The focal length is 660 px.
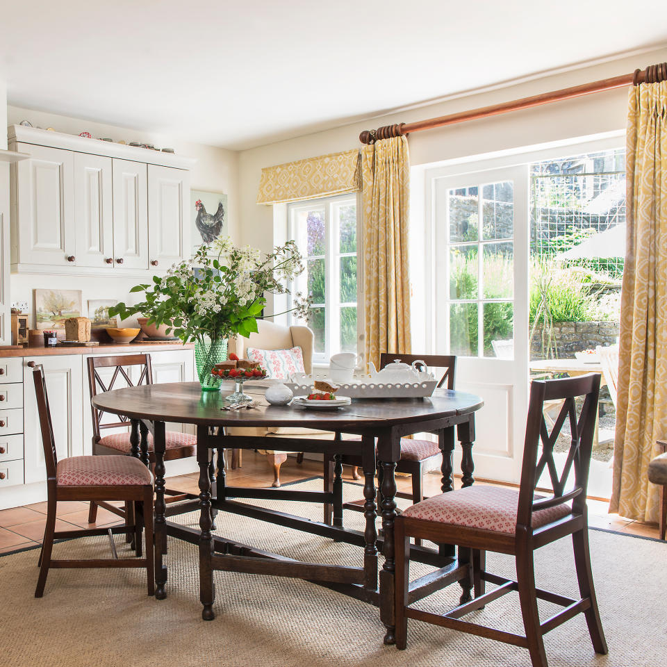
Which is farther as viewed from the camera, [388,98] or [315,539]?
[388,98]

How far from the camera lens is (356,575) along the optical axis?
2262 mm

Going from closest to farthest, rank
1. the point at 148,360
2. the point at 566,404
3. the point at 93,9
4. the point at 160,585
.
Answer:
the point at 566,404 < the point at 160,585 < the point at 93,9 < the point at 148,360

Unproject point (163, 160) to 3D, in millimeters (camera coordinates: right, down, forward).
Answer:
(-1272, -1292, 4953)

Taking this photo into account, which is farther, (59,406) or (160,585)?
(59,406)

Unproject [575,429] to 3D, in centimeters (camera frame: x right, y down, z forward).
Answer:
(75, 29, 204)

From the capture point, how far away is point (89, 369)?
3.30 meters

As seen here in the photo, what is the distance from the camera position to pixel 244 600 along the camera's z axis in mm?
2549

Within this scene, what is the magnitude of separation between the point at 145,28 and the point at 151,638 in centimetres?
277

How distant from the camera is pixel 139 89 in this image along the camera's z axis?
4199mm

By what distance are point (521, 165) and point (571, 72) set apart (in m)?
0.62

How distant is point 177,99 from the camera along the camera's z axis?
14.4 ft

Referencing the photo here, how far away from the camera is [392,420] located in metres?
2.10

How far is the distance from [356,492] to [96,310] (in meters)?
2.34

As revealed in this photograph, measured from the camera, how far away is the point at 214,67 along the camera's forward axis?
3.83 meters

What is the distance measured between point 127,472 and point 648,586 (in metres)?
2.14

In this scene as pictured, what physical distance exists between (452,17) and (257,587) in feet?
9.02

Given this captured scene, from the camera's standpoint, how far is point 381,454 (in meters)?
2.16

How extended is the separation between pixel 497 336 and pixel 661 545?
1687 millimetres

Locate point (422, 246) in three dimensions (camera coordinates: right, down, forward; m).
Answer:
(0.64, -0.63, 4.76)

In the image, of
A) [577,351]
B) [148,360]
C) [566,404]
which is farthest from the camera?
[577,351]

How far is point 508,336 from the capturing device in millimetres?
4375
